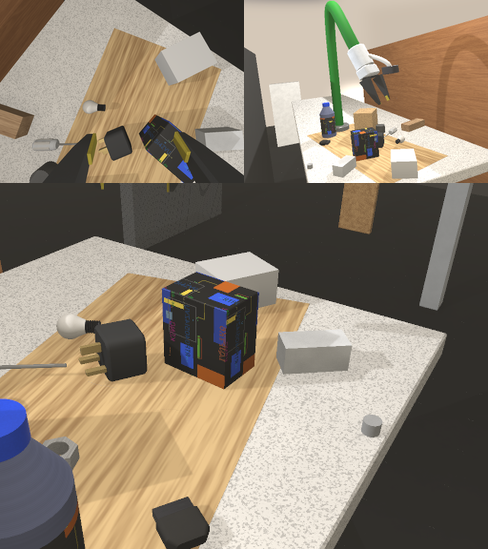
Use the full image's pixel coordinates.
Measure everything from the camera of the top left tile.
farther-by the spot at <140, 176> vs the box seen at <165, 147>: 75 millimetres
the bulb seen at <92, 107> camera distance: 220 millimetres
depth to the block seen at <185, 59>: 203 millimetres
camera proximity the screwdriver seen at <47, 144> vs the spot at <157, 133>: the spot at <157, 133>
est. distance the plug seen at <116, 143> to the screwdriver seen at <47, 144>: 131 millimetres
